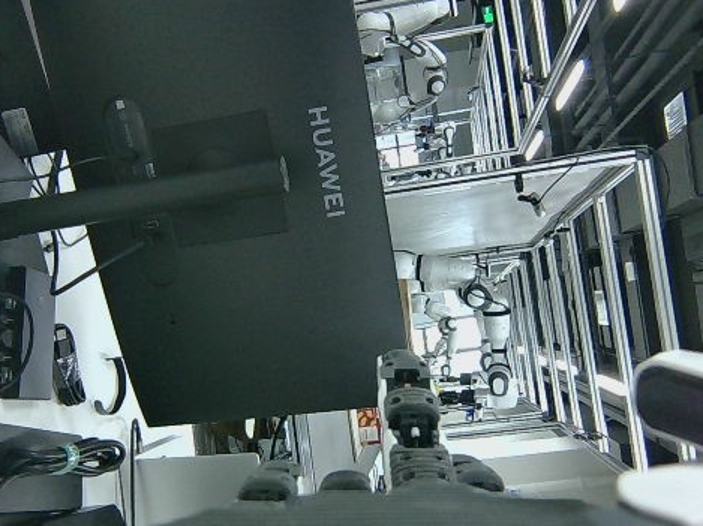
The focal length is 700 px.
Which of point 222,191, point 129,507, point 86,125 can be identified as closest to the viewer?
point 222,191

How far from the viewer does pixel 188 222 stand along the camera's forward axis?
714 mm

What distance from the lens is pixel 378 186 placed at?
2.210 ft

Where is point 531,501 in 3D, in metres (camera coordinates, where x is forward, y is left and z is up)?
(0.092, -0.024, -0.032)

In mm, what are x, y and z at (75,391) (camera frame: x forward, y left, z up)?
(789, 317, -148)

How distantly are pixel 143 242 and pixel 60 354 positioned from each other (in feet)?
0.555

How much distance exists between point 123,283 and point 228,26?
0.293 metres

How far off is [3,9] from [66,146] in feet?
0.550

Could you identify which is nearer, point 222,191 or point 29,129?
point 222,191

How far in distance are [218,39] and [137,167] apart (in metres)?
0.145

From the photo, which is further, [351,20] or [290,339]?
[290,339]

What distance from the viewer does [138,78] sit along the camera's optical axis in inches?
26.88

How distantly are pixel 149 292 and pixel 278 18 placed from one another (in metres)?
0.313

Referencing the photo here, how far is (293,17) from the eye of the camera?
2.114 ft

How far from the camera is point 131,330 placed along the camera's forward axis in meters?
0.769

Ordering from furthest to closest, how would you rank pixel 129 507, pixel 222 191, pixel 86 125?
pixel 129 507
pixel 86 125
pixel 222 191

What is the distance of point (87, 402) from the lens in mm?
836

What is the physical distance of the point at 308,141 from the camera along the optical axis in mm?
669

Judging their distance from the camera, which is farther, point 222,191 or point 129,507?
point 129,507

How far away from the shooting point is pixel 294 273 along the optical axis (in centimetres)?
70.7

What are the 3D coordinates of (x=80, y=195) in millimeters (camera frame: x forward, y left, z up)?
(630, 245, 61)

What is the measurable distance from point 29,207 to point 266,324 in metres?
0.253

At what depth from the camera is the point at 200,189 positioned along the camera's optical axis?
0.628m
